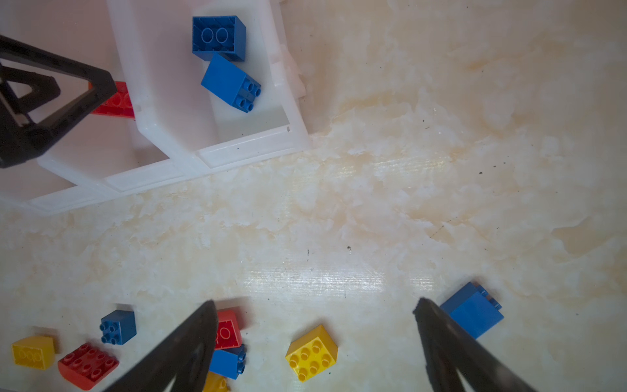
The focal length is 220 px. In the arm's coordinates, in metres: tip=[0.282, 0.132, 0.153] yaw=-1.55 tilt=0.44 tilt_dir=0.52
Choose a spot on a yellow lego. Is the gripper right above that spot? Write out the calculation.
Yellow lego: at (312, 353)
Going straight down, the gripper lands at: (343, 227)
Error right in the image ≈ -0.032 m
Error up in the image ≈ -0.125 m
Image right, in the arm's axes = (cos(yaw), sin(yaw)) = (cos(-1.55), sin(-1.55)) = (0.021, -1.000)
Image up, in the arm's axes = (-sin(yaw), cos(yaw)) = (1.000, 0.021)
Move = error right × image right + error up × image up = -0.032 × (0.021, -1.000) + (-0.125) × (1.000, 0.021) = (-0.126, 0.029) m
New position = tip + move = (0.282, 0.132) + (-0.126, 0.029) = (0.156, 0.161) m
Distance to move = √((-0.126)² + 0.029²) = 0.129 m
Lined up (within 0.02 m)? 0.129 ≥ 0.02, so no
